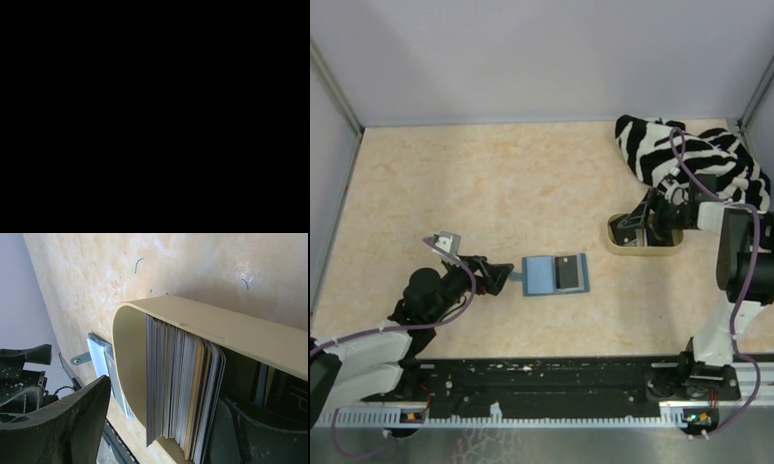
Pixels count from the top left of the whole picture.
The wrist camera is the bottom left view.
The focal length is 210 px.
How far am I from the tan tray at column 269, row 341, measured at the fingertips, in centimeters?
Approximately 8.7 centimeters

